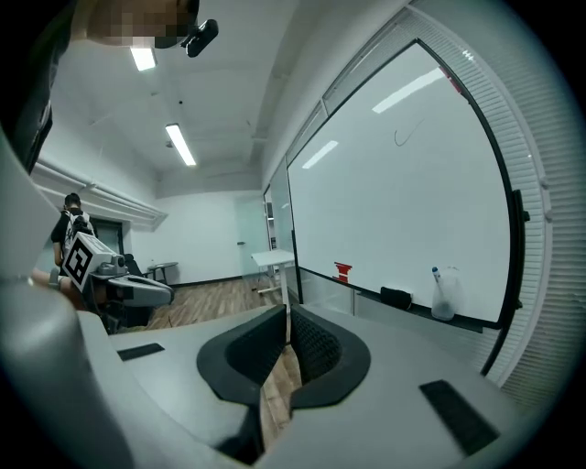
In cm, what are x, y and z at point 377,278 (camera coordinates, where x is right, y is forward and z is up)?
(34.5, 49.2, -17.5)

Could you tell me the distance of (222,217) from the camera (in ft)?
11.726

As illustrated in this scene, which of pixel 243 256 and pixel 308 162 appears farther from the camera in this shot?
pixel 243 256

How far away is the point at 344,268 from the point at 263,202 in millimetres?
3575

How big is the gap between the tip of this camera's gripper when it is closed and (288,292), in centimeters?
268.8

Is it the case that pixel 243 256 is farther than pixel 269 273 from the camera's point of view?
Yes

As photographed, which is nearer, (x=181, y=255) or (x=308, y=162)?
(x=308, y=162)

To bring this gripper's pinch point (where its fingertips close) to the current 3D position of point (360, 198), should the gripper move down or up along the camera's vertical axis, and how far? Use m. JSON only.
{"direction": "up", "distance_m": 0.209}

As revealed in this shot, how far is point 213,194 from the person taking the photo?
3.501 m

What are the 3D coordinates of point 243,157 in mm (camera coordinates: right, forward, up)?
(-1405, 3563, 2237)

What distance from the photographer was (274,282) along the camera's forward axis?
115.33 inches

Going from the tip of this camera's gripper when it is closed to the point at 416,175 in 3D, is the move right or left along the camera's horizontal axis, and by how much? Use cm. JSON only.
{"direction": "right", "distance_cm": 38.9}

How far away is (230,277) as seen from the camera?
3.600 meters

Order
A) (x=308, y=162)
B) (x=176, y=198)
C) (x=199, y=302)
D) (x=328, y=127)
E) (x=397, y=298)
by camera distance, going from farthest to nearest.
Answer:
(x=176, y=198), (x=199, y=302), (x=308, y=162), (x=328, y=127), (x=397, y=298)

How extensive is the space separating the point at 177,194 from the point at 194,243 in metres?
1.484

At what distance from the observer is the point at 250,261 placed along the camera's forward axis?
3767mm

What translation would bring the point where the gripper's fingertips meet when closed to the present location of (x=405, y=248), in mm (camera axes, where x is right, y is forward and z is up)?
(384, 278, 6)

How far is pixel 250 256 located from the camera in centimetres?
377.1

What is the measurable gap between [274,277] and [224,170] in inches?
128.45

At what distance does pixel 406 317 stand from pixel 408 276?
1.583 ft

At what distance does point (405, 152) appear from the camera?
336 mm

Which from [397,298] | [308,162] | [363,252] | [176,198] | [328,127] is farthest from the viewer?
[176,198]

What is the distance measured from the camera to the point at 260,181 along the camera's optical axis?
3.878 meters

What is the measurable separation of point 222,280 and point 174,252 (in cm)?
155.3

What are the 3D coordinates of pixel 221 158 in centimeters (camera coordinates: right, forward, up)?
(-196.1, 330.8, 212.7)

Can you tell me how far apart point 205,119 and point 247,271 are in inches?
147.13

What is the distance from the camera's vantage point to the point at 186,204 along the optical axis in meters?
3.244
